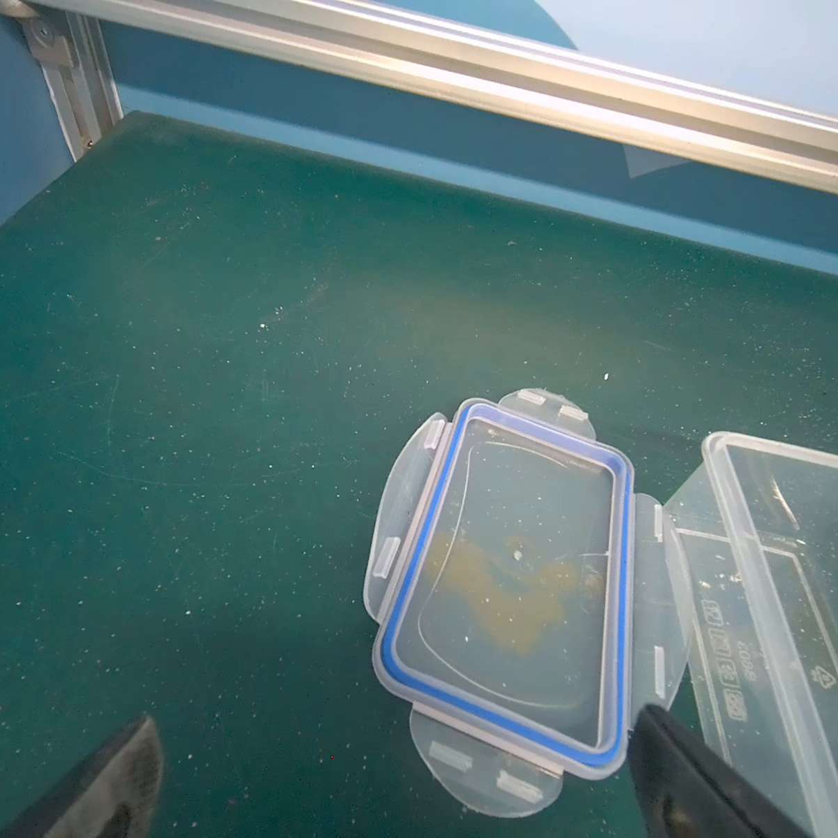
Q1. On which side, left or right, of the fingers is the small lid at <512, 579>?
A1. right

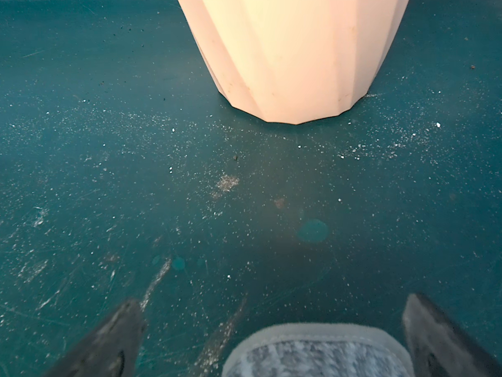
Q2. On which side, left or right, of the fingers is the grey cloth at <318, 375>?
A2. right

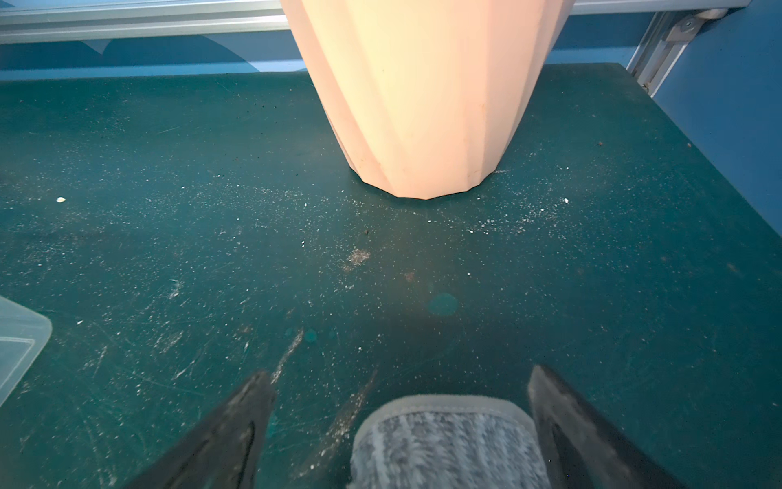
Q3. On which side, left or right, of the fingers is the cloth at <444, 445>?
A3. right

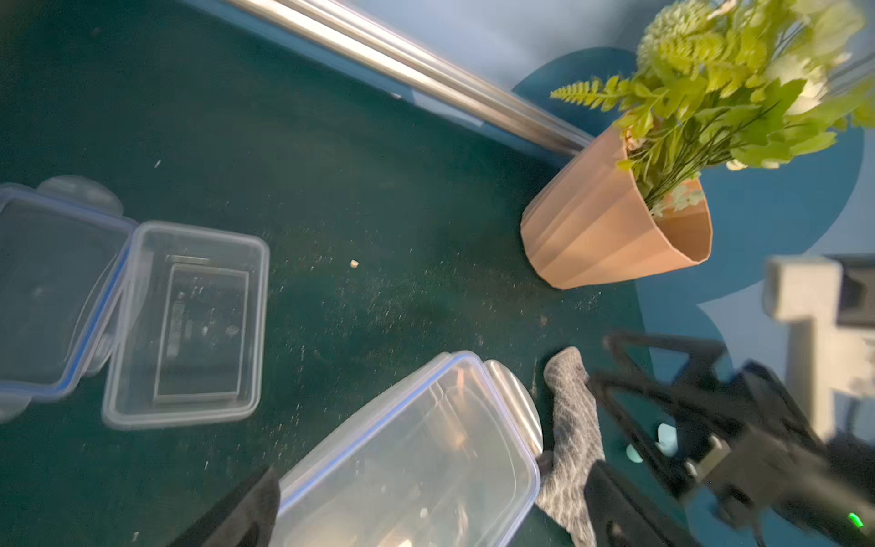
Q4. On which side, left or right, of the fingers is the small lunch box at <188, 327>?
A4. left

